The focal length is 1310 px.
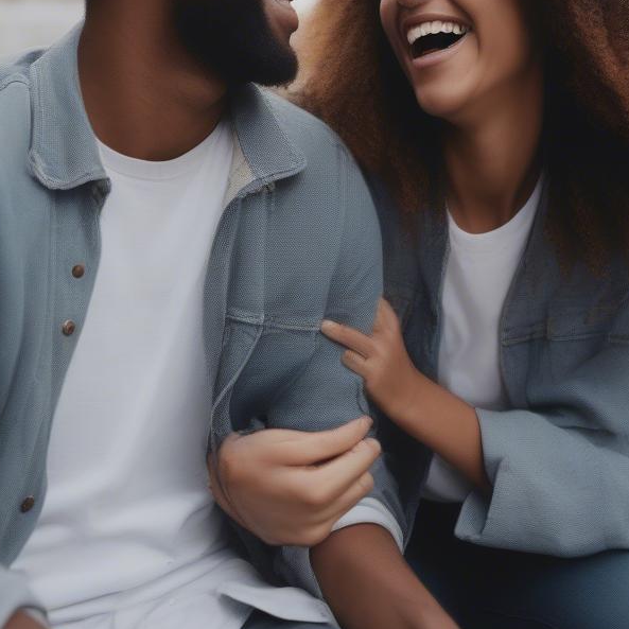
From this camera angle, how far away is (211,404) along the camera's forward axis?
6.57ft

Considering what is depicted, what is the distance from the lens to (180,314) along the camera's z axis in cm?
197

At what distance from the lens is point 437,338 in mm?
2470

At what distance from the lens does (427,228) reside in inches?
96.8

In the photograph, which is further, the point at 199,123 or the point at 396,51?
the point at 396,51

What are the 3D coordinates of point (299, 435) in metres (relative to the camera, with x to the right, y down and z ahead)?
(-0.02, 0.18, 1.95)

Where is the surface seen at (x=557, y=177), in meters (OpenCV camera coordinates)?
(0.46, -0.26, 2.45)

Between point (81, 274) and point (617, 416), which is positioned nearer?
point (81, 274)

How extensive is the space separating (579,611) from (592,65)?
37.8 inches

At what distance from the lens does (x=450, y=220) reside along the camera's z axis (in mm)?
2481

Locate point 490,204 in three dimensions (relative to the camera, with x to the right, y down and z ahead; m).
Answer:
(0.34, -0.21, 2.52)

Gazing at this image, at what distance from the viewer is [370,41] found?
2.63 metres

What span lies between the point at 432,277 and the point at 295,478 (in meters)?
0.68

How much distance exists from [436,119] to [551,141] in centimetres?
23

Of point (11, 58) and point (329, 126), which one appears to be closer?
point (11, 58)

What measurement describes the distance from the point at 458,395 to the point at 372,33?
2.48 ft

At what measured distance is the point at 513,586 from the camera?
2.35 metres

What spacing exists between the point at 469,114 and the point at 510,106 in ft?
0.36

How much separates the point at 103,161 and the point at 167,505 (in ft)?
1.70

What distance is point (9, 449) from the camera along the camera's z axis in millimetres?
1807

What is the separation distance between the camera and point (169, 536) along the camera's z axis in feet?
6.41
